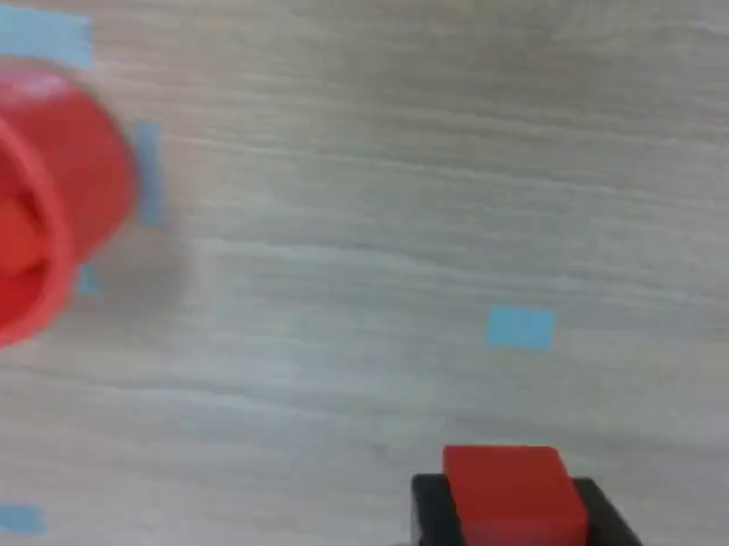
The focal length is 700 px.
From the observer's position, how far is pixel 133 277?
308 millimetres

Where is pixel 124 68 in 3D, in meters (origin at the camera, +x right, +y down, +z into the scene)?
(-0.090, -0.077, 0.268)

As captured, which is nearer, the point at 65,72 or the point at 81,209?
the point at 81,209

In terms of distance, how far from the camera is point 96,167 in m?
0.250

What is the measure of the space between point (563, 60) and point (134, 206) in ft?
0.575

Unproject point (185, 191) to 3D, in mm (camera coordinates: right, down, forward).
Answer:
(-73, -33, 287)

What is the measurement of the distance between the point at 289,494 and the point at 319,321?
10.1cm

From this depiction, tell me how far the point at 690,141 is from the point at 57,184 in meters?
0.216

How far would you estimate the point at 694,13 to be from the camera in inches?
9.41

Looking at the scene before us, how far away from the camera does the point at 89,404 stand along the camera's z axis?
34.0 cm

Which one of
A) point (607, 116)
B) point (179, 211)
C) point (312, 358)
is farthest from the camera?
point (312, 358)

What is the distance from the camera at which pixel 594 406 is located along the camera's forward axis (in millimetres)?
312

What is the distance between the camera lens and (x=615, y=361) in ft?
0.990

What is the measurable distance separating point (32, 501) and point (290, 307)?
185mm

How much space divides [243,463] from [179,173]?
0.148 m

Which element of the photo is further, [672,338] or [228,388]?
[228,388]

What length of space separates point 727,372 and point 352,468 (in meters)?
0.171

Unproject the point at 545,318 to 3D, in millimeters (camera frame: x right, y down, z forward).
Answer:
(76, 19, 296)

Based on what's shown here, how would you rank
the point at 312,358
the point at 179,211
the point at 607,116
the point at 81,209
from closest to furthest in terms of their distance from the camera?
the point at 81,209 → the point at 607,116 → the point at 179,211 → the point at 312,358

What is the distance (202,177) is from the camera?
0.931 feet

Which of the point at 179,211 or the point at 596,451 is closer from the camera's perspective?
the point at 179,211

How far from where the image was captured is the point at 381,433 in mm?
330

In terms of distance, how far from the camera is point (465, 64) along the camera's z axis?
0.834ft
